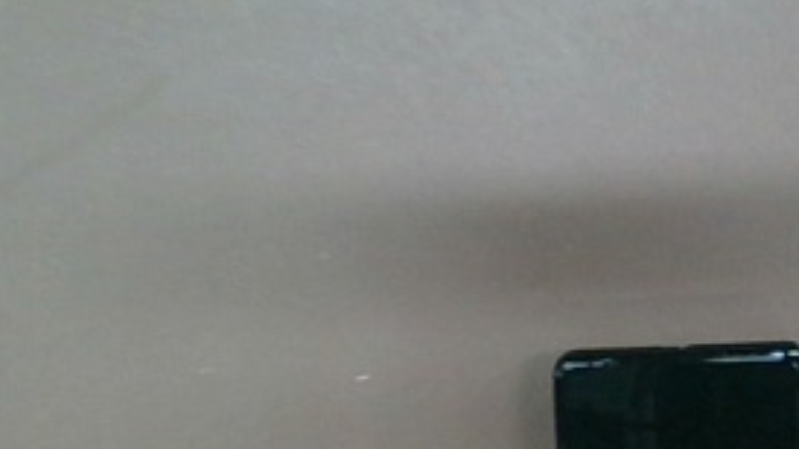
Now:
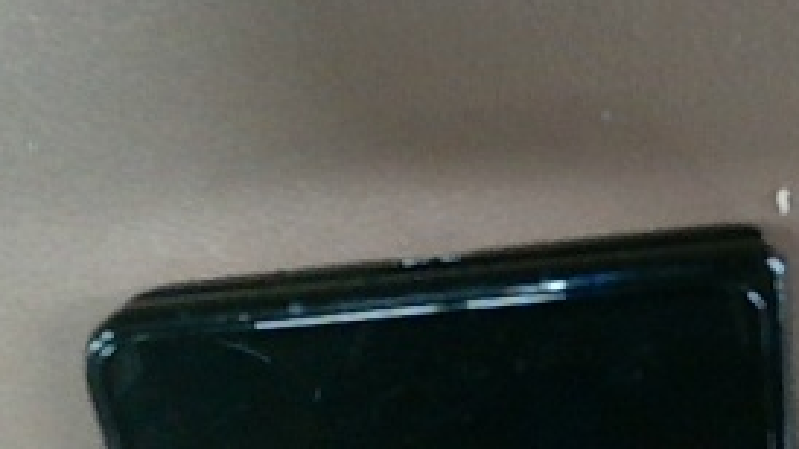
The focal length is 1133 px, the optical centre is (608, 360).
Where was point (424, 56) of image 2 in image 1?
[683, 274]
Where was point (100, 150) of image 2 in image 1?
[563, 299]
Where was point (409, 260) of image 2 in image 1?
[667, 346]
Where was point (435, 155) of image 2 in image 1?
[682, 309]
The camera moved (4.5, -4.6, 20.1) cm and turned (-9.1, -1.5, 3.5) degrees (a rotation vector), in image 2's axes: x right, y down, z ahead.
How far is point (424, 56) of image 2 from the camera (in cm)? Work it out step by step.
In image 1: (683, 274)
Lens distortion: small
Corrected for the turn = (683, 274) rotated by (9.1, 1.5, -3.5) degrees = (704, 83)
Disparity in x = 704 - 424 = 280 px
Pixels from centre = 704 - 608 = 96 px
Depth = (focal length * move right - pixels from centre * move ahead) / disparity = (1133 * 4.5 - 96 * 20.1) / 280 = (5098.5 - 1929.6) / 280 = 3168.9 / 280 = 11.3 cm
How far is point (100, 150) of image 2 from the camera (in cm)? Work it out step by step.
In image 1: (563, 299)
Lens distortion: small
Corrected for the turn = (563, 299) rotated by (9.1, 1.5, -3.5) degrees = (583, 118)
Disparity in x = 583 - 100 = 483 px
Pixels from centre = 583 - 608 = -25 px
Depth = (focal length * move right - pixels from centre * move ahead) / disparity = (1133 * 4.5 - (-25) * 20.1) / 483 = (5098.5 - (-502.5)) / 483 = 5601 / 483 = 11.6 cm
